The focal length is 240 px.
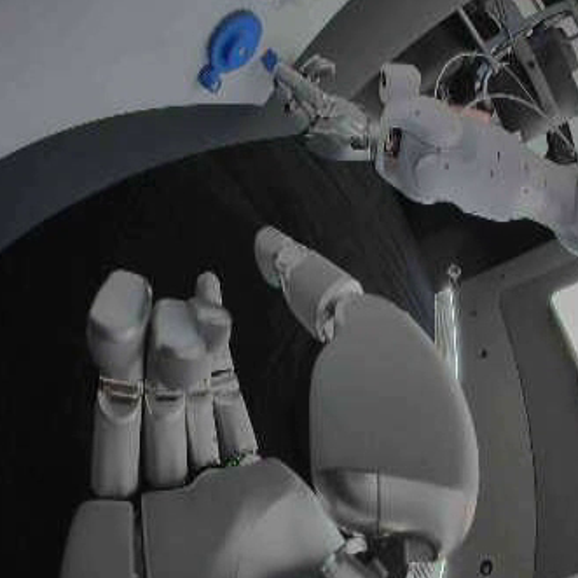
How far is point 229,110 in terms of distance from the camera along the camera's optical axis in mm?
319

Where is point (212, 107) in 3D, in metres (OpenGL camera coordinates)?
(-0.098, 0.202, -0.279)

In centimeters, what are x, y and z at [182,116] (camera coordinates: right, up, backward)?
(-12.5, 17.6, -24.6)

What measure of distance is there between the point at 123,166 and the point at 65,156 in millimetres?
88

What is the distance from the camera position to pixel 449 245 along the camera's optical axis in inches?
110.06

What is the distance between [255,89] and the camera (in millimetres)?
310

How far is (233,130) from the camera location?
1.250 ft

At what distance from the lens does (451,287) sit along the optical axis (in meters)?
2.880

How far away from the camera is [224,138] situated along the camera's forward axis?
382 millimetres

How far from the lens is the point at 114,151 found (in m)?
0.197

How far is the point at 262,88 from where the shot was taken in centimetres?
31.9

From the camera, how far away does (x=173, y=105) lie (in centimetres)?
21.7

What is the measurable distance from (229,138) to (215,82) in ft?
0.648

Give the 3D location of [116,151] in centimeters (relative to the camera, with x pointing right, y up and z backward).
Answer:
(-18.2, 12.8, -19.9)

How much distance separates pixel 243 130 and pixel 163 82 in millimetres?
247
